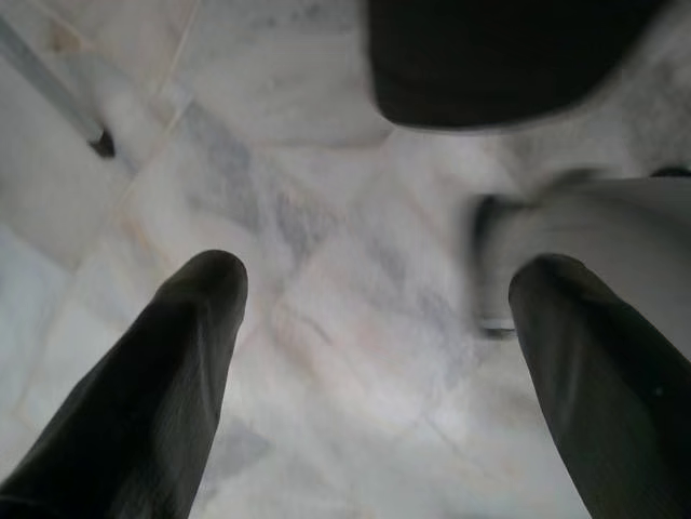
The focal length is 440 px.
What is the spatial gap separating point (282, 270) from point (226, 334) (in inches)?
21.38

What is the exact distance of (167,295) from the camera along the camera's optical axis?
79 mm

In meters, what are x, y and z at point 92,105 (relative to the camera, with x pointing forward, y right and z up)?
(0.608, -0.356, 0.210)

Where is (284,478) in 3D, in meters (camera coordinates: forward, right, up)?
(0.684, -0.101, -0.344)

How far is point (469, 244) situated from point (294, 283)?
24.8 cm

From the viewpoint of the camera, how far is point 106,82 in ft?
1.974

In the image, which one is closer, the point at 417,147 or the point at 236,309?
the point at 236,309

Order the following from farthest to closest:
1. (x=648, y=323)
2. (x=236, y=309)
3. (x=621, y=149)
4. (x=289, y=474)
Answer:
(x=289, y=474), (x=621, y=149), (x=236, y=309), (x=648, y=323)

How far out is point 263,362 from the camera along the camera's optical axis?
65.4 centimetres

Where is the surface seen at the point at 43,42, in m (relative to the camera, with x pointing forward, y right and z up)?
(0.599, -0.416, 0.292)

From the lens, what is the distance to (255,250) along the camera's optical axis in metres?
0.625

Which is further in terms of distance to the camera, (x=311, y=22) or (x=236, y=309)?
(x=311, y=22)

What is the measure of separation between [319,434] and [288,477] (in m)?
0.091

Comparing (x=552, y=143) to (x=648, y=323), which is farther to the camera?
(x=552, y=143)

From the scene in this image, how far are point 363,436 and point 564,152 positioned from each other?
1.578ft

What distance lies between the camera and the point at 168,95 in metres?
0.597

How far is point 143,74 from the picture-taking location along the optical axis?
59.5cm

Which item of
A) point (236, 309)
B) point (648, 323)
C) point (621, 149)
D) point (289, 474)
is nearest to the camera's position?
point (648, 323)

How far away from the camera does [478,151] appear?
1.854 ft

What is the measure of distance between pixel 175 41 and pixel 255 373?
0.475 meters

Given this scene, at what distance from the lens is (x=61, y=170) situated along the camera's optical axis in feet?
2.068

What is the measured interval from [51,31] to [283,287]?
46.7 centimetres

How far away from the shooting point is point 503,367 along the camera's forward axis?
61.5 centimetres
